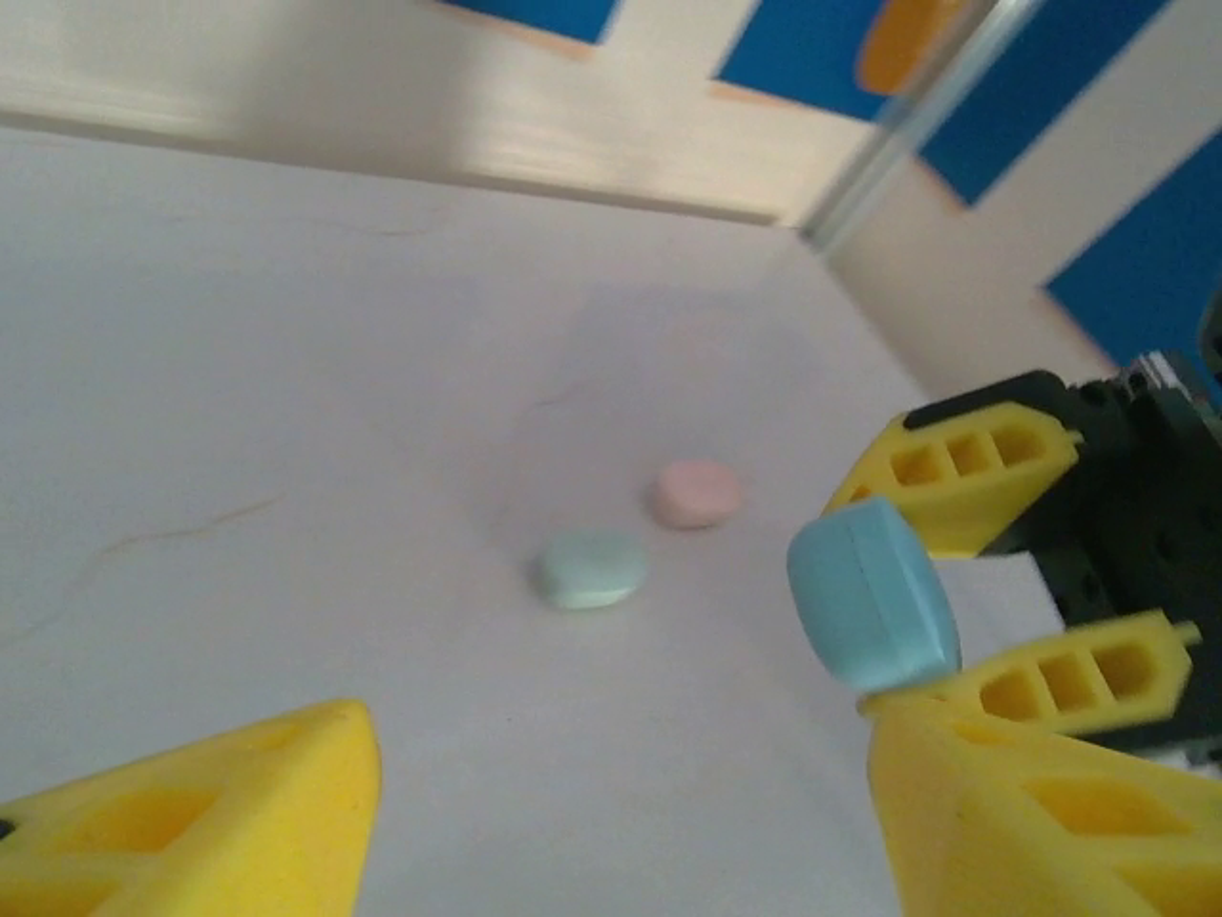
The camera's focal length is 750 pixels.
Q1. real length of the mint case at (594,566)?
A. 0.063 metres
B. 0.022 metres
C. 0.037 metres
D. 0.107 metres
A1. A

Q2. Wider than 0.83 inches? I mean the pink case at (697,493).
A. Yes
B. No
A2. A

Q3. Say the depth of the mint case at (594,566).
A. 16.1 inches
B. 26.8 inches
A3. A

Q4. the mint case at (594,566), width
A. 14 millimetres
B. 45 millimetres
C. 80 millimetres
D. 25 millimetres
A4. B

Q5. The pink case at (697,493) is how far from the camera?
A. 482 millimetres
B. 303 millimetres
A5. A

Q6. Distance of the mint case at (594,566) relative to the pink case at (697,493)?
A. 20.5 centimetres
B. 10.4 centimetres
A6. B

